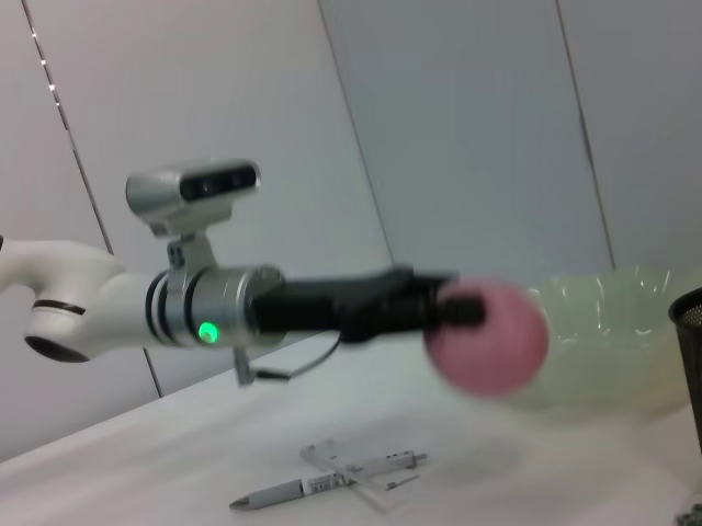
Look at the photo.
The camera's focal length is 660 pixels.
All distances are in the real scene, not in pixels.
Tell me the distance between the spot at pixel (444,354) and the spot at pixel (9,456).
around 63.7 centimetres
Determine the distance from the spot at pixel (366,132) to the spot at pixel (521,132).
around 30.0 centimetres
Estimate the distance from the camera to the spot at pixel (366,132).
around 96.4 centimetres
